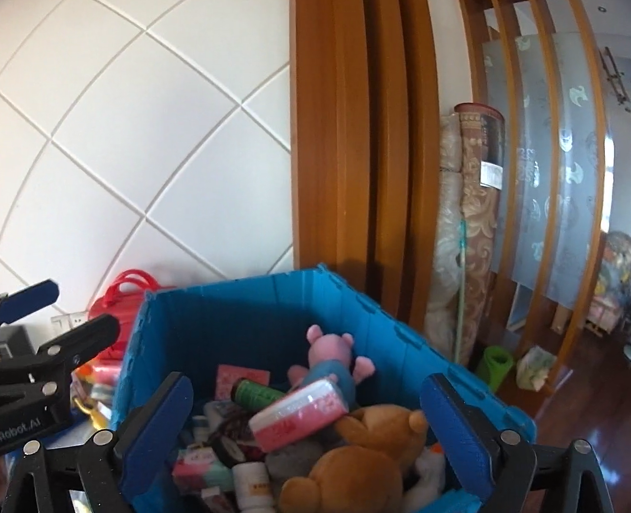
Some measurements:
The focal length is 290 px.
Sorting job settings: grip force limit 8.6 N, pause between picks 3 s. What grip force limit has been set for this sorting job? 8.6 N
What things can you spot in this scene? Blue bin, plush toys, pink package, bottles, red bag, wooden slats, rolled-up material, gripper
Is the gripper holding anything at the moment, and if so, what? Nothing, it looks empty
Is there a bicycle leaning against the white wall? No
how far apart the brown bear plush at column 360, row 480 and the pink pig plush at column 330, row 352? 28.3 centimetres
